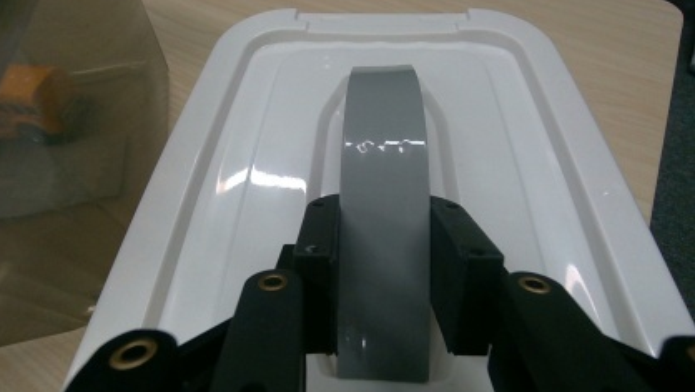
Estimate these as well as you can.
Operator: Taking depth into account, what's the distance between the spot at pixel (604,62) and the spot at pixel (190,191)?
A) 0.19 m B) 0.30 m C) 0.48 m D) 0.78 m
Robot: B) 0.30 m
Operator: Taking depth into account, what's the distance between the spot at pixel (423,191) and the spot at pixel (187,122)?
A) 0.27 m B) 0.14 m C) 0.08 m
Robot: B) 0.14 m
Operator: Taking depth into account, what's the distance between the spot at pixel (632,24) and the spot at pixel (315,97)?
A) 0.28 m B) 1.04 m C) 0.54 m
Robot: A) 0.28 m
